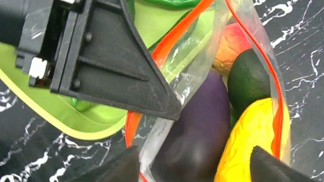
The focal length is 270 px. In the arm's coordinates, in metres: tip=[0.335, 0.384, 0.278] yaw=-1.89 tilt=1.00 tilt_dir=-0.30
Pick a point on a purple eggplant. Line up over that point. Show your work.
Purple eggplant: pixel (194, 132)
Where the gripper would land: (188, 147)
Gap right in the picture ≈ 0.004 m
Gap up in the picture ≈ 0.012 m
Picture right, in the arm's axes = (cos(yaw), sin(yaw)) = (cos(-1.89), sin(-1.89)) = (-0.314, -0.949)
Picture up, in the arm's axes = (-sin(yaw), cos(yaw)) = (0.949, -0.314)
Move = gap right * picture right + gap up * picture up = 0.004 * (-0.314, -0.949) + 0.012 * (0.949, -0.314) = (0.010, -0.008) m
New position = tip + move = (0.335, 0.384) + (0.010, -0.008) = (0.345, 0.376) m
Length of the move = sqrt(0.010^2 + (-0.008)^2) = 0.013 m
Lined up before moving (within 0.02 m)? 0.013 < 0.02, so yes
